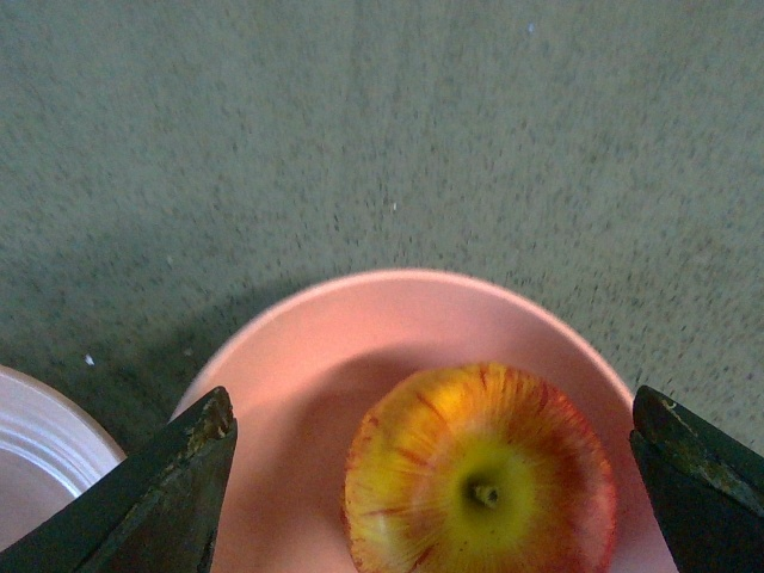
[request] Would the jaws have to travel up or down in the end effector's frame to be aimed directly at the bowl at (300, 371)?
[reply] It's down in the gripper's frame.
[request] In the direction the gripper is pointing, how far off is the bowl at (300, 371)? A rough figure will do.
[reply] Approximately 39 mm.
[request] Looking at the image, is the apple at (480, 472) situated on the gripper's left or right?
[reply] right
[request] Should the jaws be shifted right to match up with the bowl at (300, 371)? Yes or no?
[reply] no
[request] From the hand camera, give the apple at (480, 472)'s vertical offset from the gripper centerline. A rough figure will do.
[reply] A correction of 23 mm down.
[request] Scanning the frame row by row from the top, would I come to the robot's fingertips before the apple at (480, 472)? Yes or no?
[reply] Yes.
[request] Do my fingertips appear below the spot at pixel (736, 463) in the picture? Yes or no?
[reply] No.
